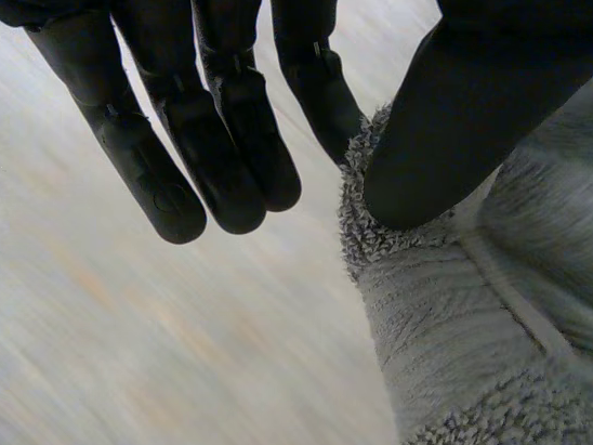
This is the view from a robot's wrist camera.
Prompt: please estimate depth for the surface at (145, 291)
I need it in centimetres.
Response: 52.6

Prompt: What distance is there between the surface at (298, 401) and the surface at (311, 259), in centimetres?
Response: 17.5

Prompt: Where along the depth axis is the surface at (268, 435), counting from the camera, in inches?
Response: 19.5

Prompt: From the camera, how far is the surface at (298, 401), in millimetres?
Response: 508

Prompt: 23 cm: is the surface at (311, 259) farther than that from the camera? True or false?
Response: True

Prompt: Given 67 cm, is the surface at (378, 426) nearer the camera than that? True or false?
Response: True

